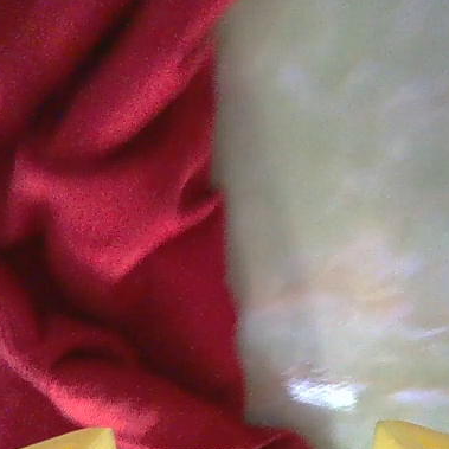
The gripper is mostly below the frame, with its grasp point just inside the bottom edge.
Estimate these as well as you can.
**How do I get my jaws over to the red cloth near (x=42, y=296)? Need all three directions. (in centimeters)**
5.9 cm left, 0.6 cm up, 5.1 cm forward

